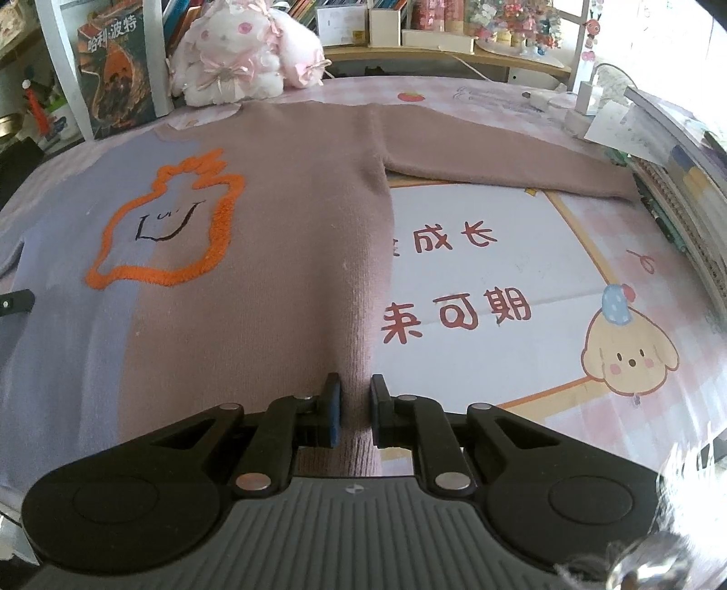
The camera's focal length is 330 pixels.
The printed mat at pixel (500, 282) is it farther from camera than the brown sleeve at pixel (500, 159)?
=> no
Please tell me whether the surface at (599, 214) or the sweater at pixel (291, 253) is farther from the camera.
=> the surface at (599, 214)
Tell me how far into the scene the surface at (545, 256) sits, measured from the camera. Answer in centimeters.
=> approximately 22 cm
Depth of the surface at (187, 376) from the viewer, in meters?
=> approximately 0.17 m
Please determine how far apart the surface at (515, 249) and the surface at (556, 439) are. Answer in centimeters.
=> approximately 19 cm
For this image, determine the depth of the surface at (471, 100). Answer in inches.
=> approximately 15 in
